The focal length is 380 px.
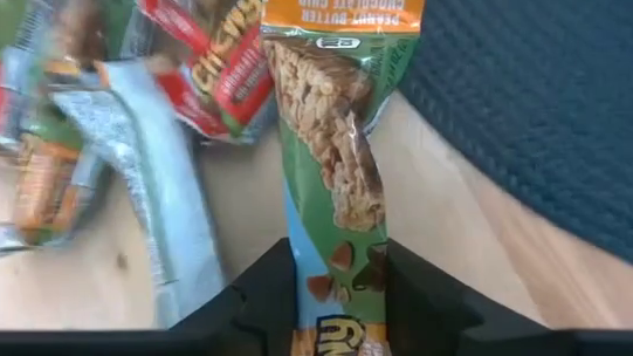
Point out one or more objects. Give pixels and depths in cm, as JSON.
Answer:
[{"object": "brand logo", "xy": [338, 351], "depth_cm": 8.8}]

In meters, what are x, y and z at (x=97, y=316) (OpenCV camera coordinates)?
(-0.083, 0.053, 0.138)

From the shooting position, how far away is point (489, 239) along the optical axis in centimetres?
11.9

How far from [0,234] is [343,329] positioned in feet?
0.380

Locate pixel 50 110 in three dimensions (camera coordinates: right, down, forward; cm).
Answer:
(-9.2, -2.3, 12.7)

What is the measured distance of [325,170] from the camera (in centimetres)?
8.9

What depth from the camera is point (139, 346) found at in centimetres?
3.4

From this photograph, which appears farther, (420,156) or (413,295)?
(420,156)

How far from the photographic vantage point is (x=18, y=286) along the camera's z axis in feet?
0.477

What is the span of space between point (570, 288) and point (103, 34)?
16.8cm

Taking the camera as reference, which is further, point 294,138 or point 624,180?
point 624,180

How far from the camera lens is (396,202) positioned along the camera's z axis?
12.4cm

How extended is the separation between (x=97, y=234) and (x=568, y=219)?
0.160 m

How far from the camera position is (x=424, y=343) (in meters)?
0.070

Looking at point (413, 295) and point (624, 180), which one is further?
point (624, 180)

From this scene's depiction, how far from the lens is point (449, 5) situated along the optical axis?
4.90 inches

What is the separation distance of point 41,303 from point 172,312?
79 mm

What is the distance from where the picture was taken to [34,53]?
0.447ft
